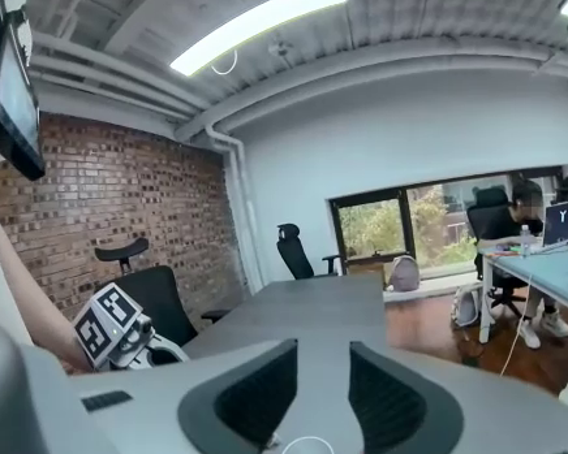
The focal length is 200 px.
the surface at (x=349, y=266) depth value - 222 cm
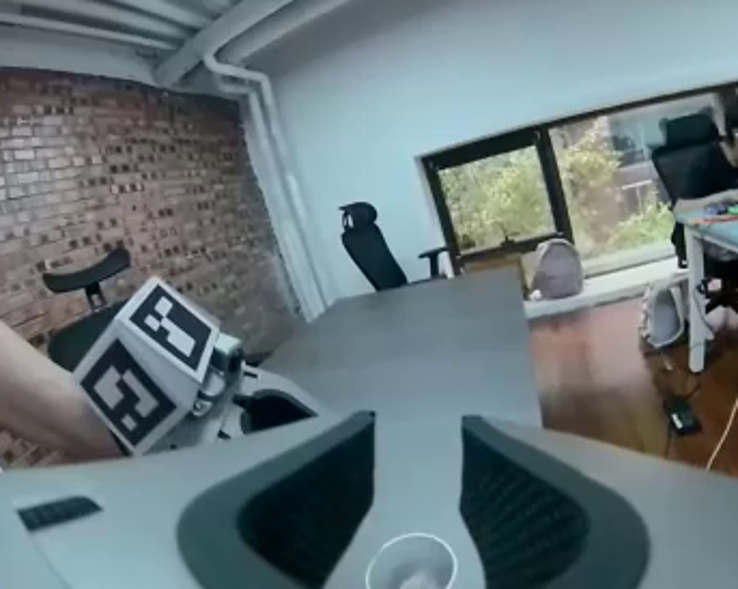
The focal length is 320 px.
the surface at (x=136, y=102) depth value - 160 cm
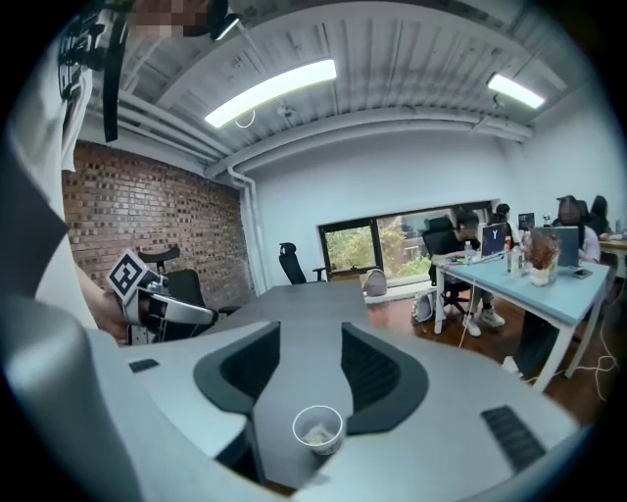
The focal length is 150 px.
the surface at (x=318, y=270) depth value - 195 cm
